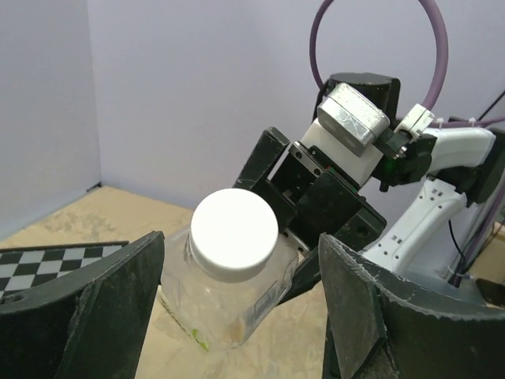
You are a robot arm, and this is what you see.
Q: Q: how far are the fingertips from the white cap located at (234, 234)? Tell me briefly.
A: Straight-line range from the fingertips to the white cap located at (234, 234): 17 mm.
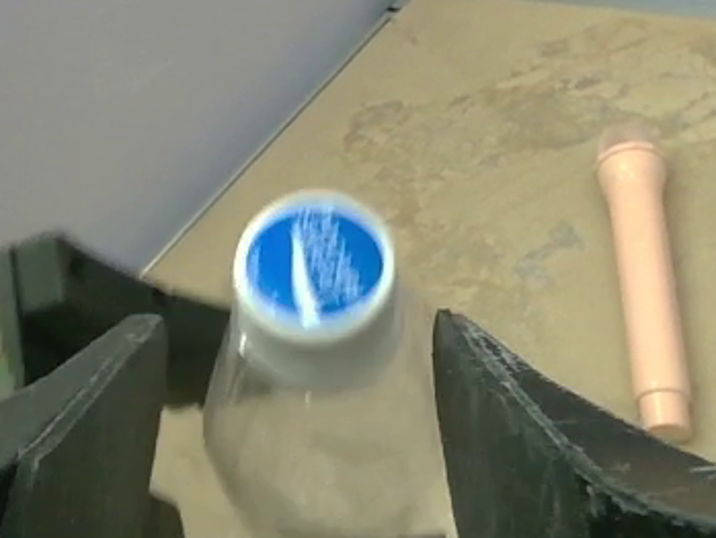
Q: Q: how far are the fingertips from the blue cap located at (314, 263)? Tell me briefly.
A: Straight-line range from the fingertips to the blue cap located at (314, 263): 15 mm.
